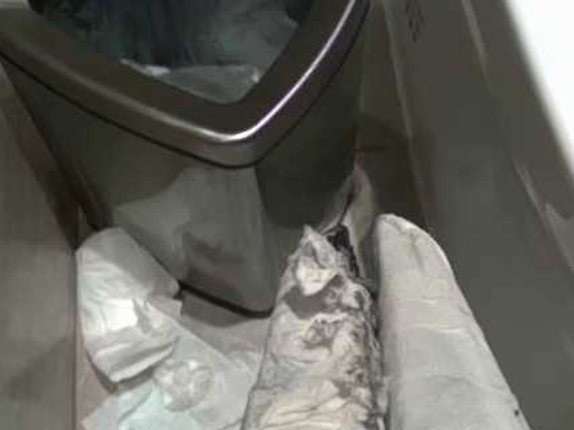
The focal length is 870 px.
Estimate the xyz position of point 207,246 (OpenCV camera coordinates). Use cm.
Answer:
(-6.4, 2.6, 69.7)

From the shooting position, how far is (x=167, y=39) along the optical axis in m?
0.71

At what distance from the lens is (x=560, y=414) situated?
723 millimetres

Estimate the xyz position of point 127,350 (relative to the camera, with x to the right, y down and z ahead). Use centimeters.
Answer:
(-13.6, 11.5, 73.5)

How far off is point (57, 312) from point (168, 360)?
102 millimetres

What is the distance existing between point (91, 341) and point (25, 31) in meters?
0.30

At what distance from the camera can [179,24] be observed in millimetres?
704

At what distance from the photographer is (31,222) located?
0.70 m

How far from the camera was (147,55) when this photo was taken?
72.3cm

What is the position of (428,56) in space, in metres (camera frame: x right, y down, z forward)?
(0.121, -0.135, 0.773)

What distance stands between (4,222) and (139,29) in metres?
0.19

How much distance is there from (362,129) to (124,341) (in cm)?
30.4

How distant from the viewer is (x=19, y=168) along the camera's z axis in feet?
2.26

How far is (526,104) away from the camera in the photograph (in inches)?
15.94

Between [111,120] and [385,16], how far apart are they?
15.03 inches

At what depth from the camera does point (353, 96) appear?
66.0cm

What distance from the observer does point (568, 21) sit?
407 millimetres
